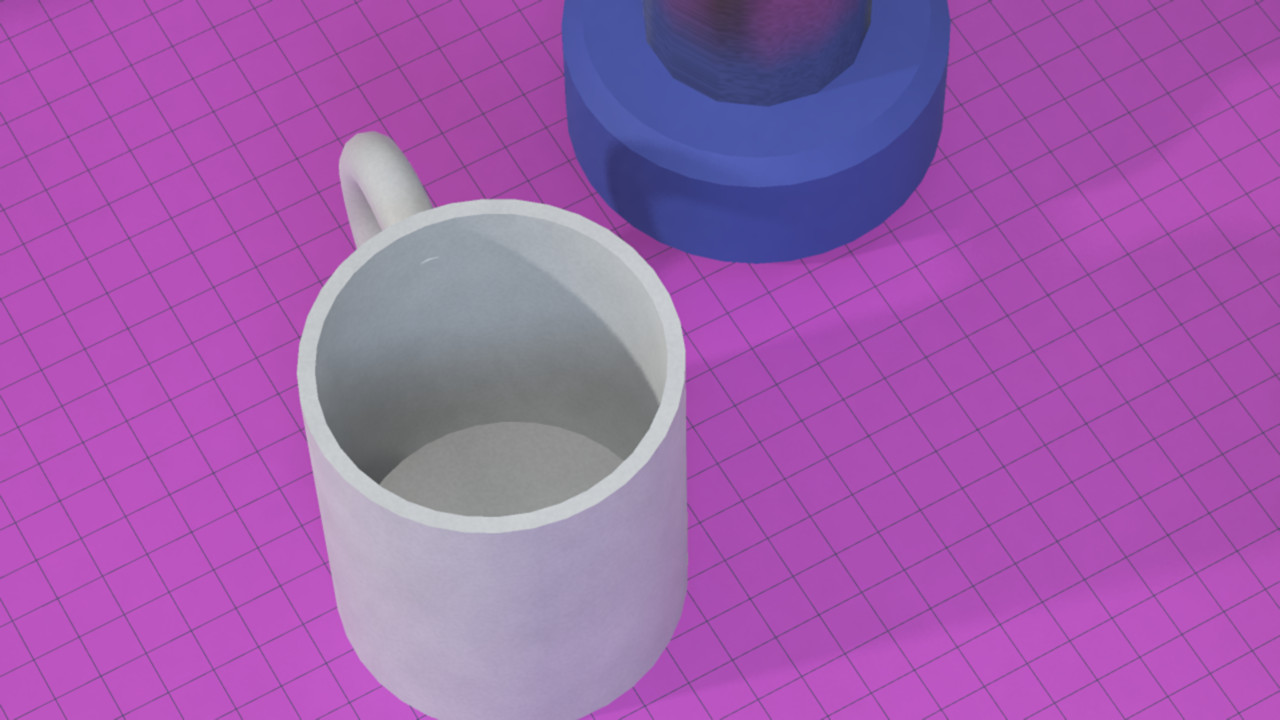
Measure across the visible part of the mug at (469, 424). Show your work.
True span ≈ 6.4 cm
Opposite edges: (305, 427), (685, 422)
Span in pixels = √((685 − 305)² + (427 − 422)²) = 380 px
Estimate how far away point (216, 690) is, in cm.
71.7
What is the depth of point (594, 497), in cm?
65.0
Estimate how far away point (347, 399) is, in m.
0.697
